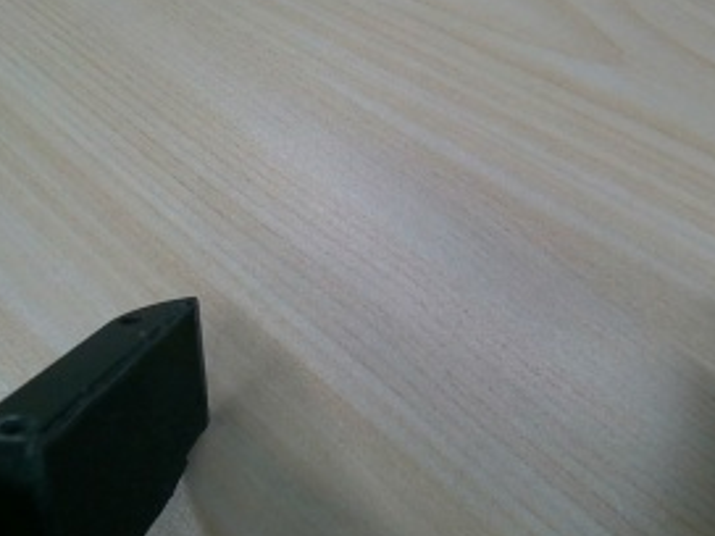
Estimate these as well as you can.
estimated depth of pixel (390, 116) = 13 centimeters
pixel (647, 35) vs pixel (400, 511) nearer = Pixel (400, 511)
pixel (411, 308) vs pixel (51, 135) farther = Pixel (51, 135)
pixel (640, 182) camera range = 12 centimeters
